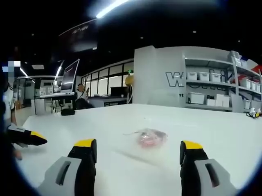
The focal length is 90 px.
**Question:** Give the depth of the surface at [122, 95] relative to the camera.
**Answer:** 275.9 centimeters

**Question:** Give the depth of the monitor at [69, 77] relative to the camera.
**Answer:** 48.8 centimeters

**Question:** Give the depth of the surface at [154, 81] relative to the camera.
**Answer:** 261.8 centimeters

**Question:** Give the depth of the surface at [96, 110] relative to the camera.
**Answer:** 62.2 centimeters

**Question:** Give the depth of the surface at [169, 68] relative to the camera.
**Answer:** 241.2 centimeters

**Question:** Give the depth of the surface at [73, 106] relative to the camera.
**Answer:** 60.3 centimeters

